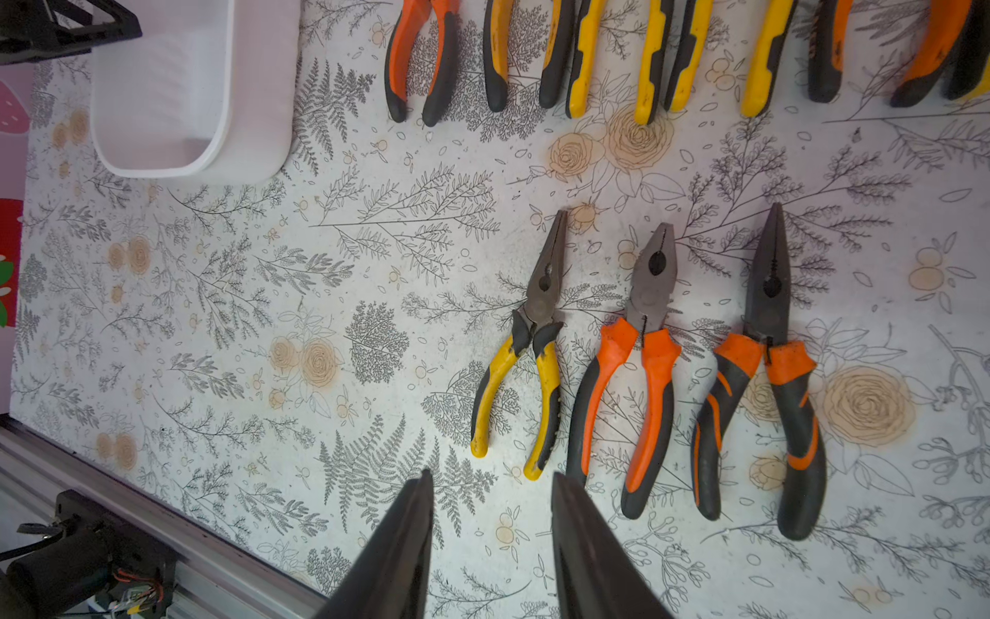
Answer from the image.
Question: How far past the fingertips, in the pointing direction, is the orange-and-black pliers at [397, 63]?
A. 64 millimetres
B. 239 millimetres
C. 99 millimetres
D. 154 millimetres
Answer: B

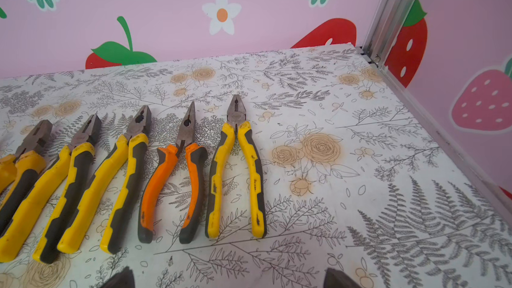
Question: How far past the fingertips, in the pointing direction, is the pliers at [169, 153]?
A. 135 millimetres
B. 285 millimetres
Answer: A

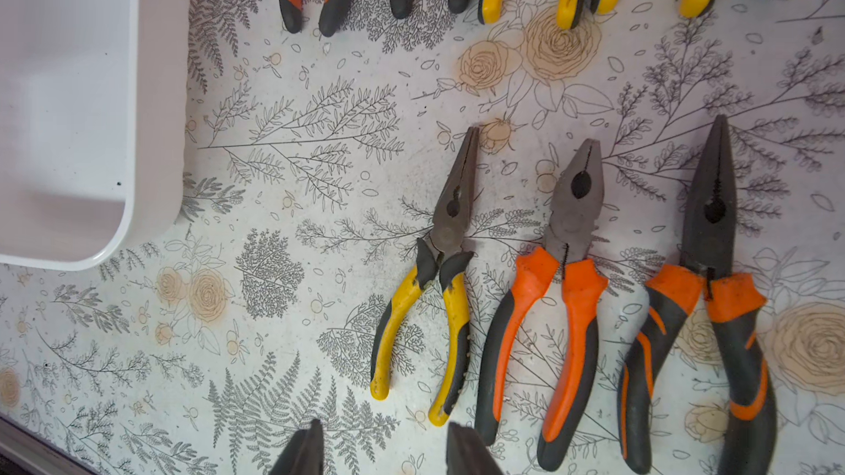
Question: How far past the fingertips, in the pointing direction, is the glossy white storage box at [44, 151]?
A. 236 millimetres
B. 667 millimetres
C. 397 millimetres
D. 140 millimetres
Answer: A

